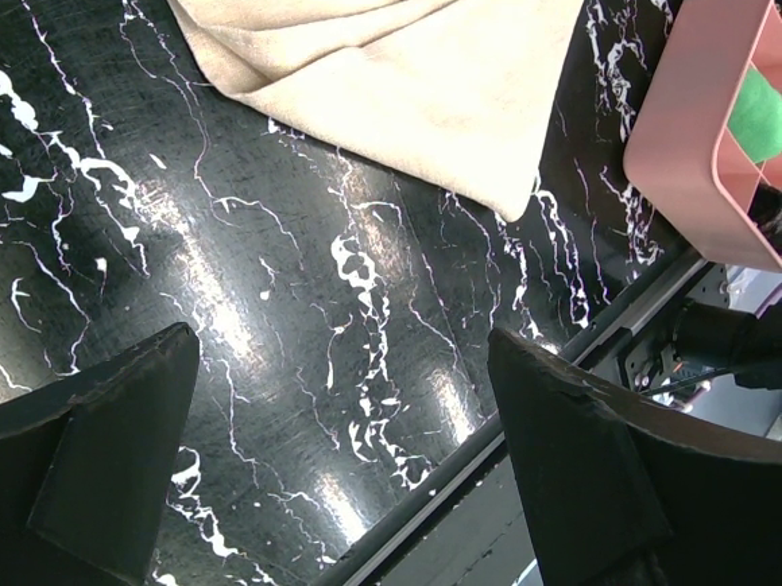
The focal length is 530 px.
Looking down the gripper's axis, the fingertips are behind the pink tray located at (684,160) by 25.8 centimetres.
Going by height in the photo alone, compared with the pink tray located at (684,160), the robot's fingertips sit lower.
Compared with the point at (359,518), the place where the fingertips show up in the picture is higher.
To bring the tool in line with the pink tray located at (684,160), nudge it right.
